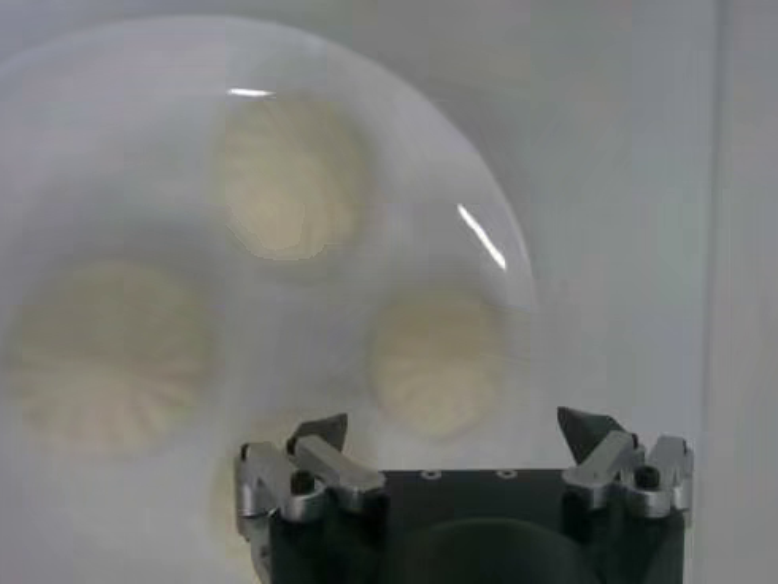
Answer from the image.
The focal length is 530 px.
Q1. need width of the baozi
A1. 82 mm.

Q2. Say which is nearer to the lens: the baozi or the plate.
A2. The plate.

